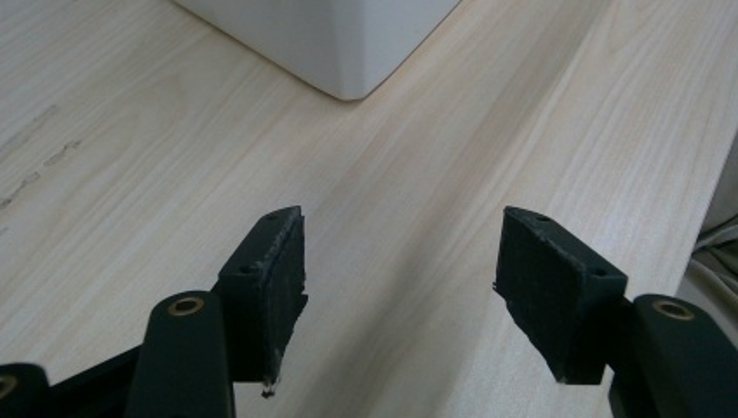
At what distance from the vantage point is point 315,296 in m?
0.153

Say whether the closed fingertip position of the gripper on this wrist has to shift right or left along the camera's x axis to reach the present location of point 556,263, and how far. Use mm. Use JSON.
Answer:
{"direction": "right", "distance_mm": 29}

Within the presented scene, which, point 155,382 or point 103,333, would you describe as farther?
point 103,333

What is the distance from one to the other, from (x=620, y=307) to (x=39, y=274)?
20.5 cm

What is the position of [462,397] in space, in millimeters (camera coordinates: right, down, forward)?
(35, 70, 139)

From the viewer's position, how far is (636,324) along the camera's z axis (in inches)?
2.54

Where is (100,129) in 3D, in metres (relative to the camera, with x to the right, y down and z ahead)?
(-0.132, -0.039, 0.184)

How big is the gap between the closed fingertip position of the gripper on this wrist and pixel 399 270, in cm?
4.8

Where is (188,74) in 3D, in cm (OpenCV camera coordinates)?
(-9.4, -7.1, 19.7)

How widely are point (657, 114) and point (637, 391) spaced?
17.7 centimetres

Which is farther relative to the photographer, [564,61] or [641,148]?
[564,61]

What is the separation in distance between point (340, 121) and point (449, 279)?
91 millimetres

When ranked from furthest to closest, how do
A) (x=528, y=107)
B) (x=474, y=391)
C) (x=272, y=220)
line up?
(x=528, y=107)
(x=474, y=391)
(x=272, y=220)

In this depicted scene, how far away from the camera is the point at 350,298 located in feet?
0.500

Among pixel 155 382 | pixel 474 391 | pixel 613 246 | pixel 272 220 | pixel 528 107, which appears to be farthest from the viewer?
pixel 528 107

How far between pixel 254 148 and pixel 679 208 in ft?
0.643

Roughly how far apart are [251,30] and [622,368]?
19.2 cm

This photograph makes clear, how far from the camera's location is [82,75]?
198 mm

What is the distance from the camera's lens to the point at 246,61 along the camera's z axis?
0.656ft

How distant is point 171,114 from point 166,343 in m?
0.161

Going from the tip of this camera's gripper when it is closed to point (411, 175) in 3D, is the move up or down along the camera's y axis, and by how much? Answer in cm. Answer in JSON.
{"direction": "up", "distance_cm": 2.2}

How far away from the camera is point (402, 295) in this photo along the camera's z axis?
0.501ft

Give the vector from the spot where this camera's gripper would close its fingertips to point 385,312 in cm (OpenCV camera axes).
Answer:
(-0.3, 3.5, 3.8)

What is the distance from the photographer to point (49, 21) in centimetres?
21.3

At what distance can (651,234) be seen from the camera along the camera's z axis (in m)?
0.163

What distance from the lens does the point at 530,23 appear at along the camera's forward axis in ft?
0.689

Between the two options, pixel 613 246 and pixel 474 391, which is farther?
pixel 613 246
